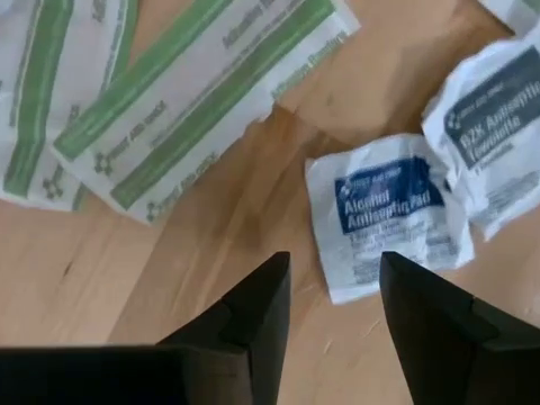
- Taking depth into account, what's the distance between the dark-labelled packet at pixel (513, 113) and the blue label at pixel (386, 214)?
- Close to 5.0cm.
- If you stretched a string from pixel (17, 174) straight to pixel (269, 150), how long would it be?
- Somewhere around 7.1cm.
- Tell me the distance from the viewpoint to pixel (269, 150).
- 10.9cm.
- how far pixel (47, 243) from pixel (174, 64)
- Roughly 6.5cm.
